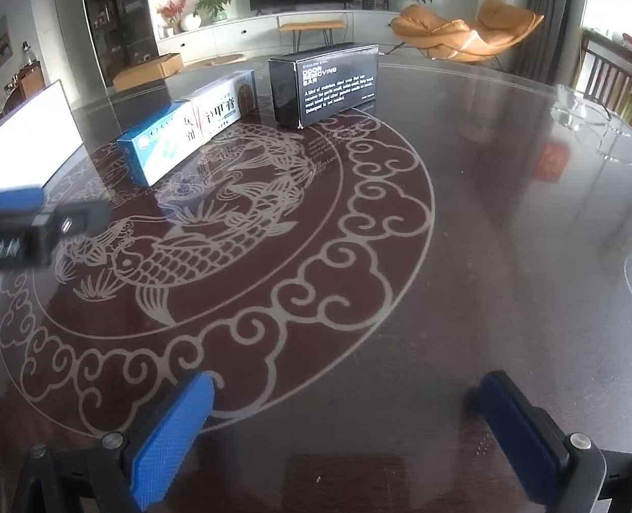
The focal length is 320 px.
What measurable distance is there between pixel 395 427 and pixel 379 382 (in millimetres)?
20

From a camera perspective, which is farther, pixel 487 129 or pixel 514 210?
pixel 487 129

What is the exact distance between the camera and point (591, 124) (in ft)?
0.95

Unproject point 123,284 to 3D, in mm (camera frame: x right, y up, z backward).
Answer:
(-117, -14, -167)

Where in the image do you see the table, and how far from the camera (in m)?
(466,248), 0.163 m

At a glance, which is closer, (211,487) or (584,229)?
(211,487)

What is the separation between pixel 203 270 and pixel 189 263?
1.1cm

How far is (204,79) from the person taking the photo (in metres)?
0.40

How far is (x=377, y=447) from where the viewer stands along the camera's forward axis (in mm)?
104

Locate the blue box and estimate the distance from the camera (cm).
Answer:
[185,128], 23.5 cm

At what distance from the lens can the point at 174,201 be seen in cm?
21.2

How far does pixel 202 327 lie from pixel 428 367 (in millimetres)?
107

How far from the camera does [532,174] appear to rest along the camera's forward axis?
0.21 metres

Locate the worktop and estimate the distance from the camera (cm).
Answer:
[466,197], 19.1 cm

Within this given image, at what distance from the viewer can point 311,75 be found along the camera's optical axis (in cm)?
23.0

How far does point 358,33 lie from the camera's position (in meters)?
2.14

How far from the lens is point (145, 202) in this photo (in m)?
0.22

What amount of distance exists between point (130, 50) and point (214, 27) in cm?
100.5

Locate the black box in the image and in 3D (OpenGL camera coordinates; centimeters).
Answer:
[325, 84], at (0.6, 14.9, -24.5)

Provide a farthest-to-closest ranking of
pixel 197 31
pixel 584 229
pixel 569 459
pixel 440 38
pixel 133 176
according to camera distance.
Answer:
pixel 197 31
pixel 440 38
pixel 133 176
pixel 584 229
pixel 569 459

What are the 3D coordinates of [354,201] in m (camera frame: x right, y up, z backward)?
(0.023, 0.035, -0.194)
